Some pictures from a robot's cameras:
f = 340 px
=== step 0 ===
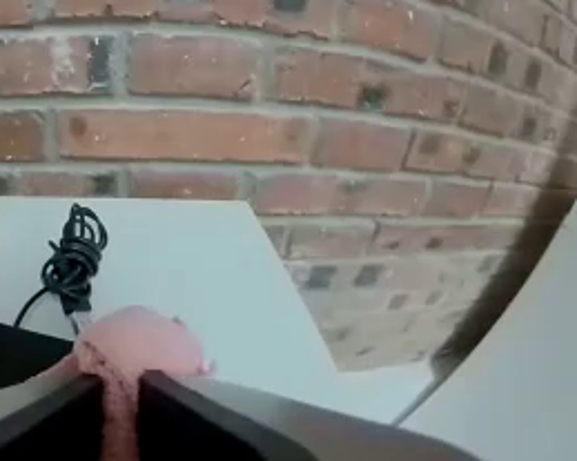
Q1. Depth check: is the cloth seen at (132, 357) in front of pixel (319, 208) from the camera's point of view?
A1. yes

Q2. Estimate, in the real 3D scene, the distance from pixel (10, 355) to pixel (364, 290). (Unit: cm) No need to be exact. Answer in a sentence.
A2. A string stretched from pixel (10, 355) to pixel (364, 290) would measure 47 cm.

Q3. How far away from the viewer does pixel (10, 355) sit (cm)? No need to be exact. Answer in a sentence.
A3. The camera's distance to pixel (10, 355) comes out to 10 cm.

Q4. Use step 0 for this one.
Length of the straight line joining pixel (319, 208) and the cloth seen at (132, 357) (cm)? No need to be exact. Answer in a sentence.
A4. The distance of pixel (319, 208) from the cloth seen at (132, 357) is about 31 cm.

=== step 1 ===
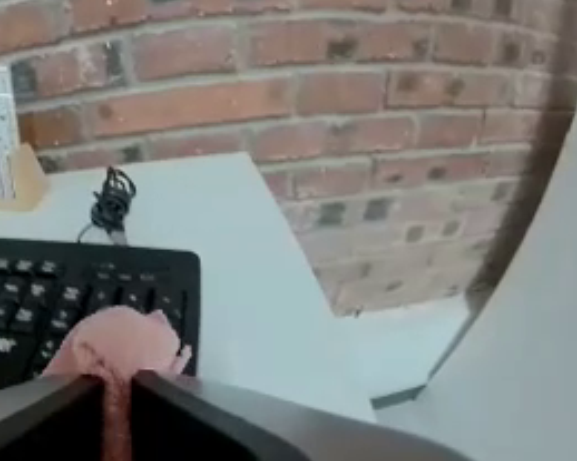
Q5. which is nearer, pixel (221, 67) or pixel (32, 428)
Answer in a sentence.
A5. Between pixel (221, 67) and pixel (32, 428), the lens is nearest to pixel (32, 428).

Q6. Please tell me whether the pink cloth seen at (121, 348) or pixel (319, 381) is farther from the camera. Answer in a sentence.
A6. For the pink cloth seen at (121, 348) versus pixel (319, 381), the deeper object is pixel (319, 381).

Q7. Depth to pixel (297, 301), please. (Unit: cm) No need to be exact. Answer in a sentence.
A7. Pixel (297, 301) lies at roughly 22 cm from the camera.

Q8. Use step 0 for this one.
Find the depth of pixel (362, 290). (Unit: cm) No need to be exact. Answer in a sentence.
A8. Pixel (362, 290) is at a depth of 51 cm.

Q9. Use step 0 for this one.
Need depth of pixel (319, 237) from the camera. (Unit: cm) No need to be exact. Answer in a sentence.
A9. The camera's distance to pixel (319, 237) comes out to 41 cm.

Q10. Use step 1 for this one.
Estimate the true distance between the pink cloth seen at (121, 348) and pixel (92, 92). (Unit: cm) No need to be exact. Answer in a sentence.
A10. The real-world distance between the pink cloth seen at (121, 348) and pixel (92, 92) is approximately 31 cm.

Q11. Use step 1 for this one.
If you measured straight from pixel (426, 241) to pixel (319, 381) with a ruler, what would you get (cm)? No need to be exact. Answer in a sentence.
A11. Pixel (426, 241) and pixel (319, 381) sit about 51 cm from each other.

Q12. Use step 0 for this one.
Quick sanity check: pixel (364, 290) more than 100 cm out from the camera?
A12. no

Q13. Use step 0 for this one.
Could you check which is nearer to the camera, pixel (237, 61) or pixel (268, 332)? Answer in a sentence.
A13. Comparing how far pixel (237, 61) and pixel (268, 332) are from the camera, the nearer is pixel (268, 332).

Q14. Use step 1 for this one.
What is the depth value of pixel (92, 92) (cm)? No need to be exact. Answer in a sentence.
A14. The distance between the lens and pixel (92, 92) is 30 cm.

